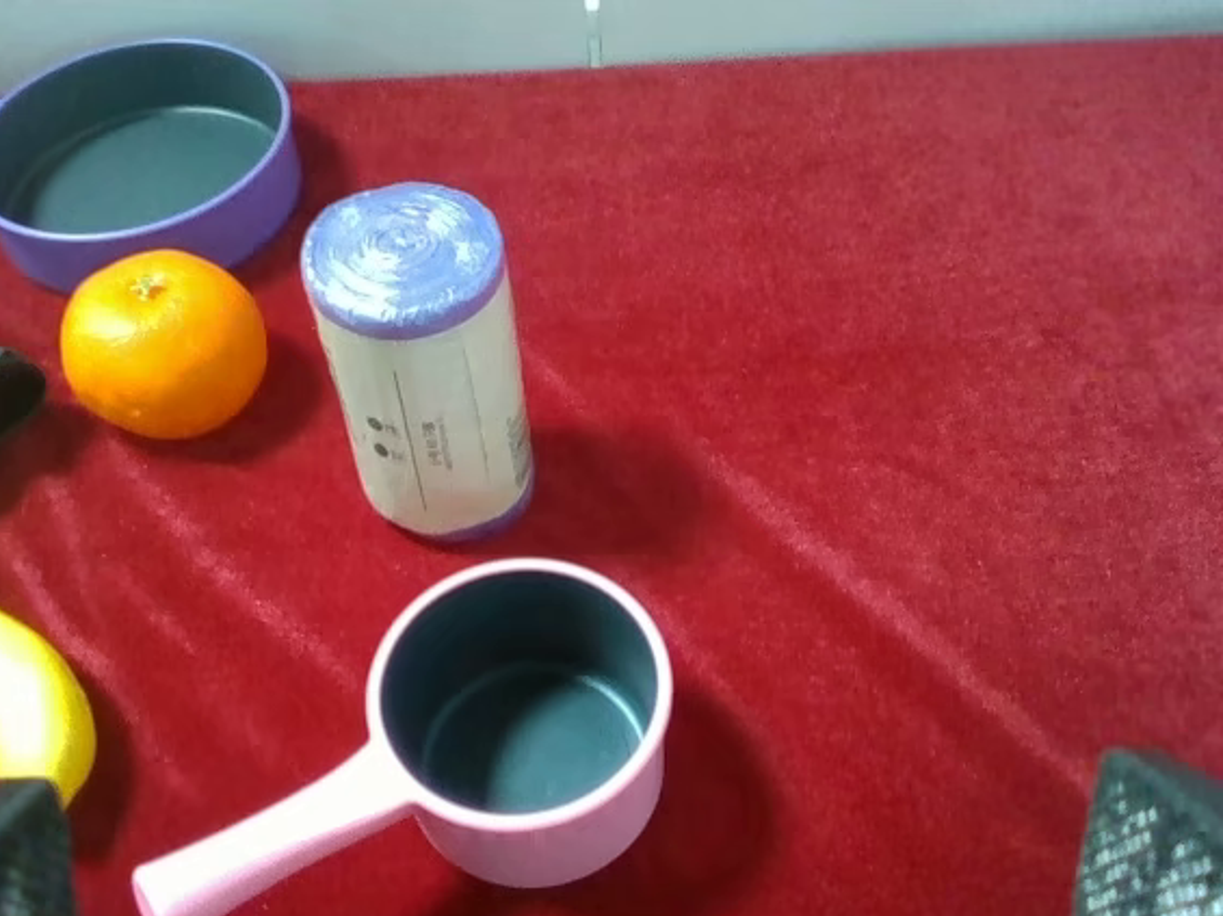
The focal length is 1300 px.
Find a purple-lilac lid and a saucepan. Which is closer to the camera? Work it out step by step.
Purple-lilac lid: at (403, 260), depth ≈ 39.2 cm
Saucepan: at (143, 146), depth ≈ 62.5 cm
Comparison: 39.2 < 62.5
Answer: purple-lilac lid
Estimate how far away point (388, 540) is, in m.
0.47
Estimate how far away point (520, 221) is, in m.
0.57
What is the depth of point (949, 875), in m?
0.38
